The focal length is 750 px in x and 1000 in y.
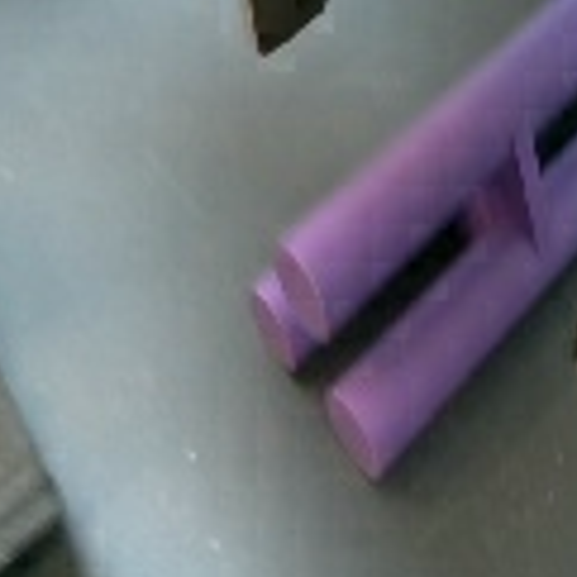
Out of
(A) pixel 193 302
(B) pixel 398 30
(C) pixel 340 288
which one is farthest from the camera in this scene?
(B) pixel 398 30

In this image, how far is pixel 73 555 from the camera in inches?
5.89

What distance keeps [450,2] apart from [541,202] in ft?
0.296

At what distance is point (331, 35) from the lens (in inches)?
8.69

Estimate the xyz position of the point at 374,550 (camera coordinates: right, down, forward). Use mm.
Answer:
(17, 39, 144)

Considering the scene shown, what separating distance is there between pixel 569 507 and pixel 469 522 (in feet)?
0.069

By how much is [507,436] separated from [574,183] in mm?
46

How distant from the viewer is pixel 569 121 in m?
0.195

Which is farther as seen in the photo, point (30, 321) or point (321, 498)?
point (30, 321)

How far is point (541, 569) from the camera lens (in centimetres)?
13.9

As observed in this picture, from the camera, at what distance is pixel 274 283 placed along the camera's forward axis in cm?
15.8

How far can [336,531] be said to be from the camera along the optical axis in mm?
147

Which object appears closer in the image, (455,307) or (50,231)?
(455,307)

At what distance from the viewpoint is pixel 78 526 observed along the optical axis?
152 mm

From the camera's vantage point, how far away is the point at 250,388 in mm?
164

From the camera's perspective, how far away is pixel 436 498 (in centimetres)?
14.8

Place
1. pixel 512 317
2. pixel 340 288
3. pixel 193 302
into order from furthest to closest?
pixel 193 302, pixel 512 317, pixel 340 288

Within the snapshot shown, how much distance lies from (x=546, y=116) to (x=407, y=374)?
50 mm

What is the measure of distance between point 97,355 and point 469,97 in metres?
0.091

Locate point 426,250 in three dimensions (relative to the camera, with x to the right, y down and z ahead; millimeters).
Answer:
(34, -7, 179)

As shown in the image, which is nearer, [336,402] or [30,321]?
[336,402]

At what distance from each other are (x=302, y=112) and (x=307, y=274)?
0.274 feet

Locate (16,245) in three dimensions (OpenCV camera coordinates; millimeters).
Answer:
(-64, -8, 189)
